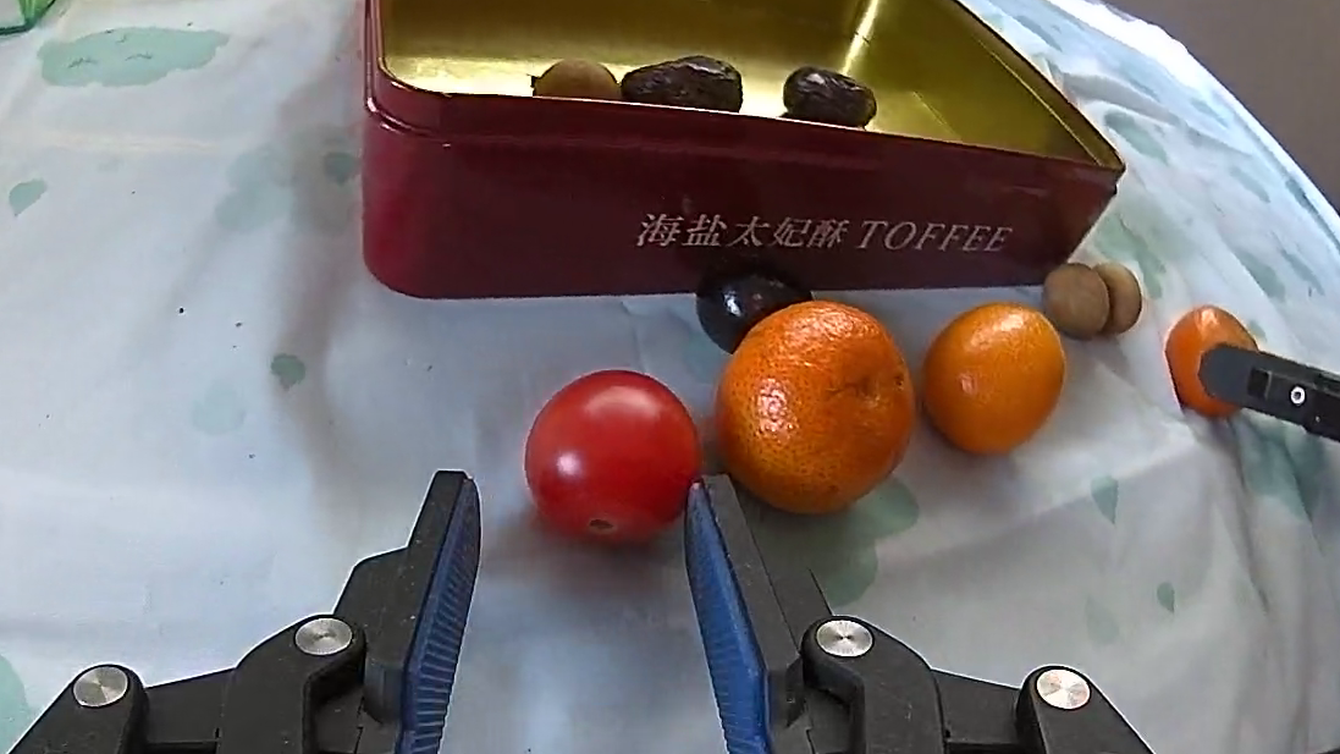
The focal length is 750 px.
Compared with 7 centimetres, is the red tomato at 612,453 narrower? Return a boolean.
True
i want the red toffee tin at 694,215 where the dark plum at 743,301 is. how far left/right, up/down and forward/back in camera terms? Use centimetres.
Right: 1.1 centimetres, then down: 1.9 centimetres, then back: 0.2 centimetres.
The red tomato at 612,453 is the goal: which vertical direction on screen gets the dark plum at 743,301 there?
Down.
